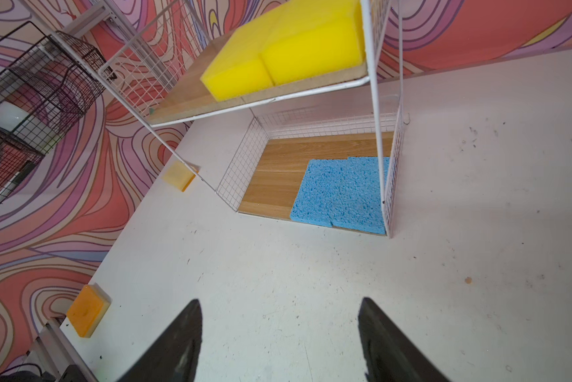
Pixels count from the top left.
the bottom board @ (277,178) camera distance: 47.3 cm
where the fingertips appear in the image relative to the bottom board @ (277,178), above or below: Below
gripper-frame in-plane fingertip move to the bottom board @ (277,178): Right: 0.7 cm, down: 11.5 cm
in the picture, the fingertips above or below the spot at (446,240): Below
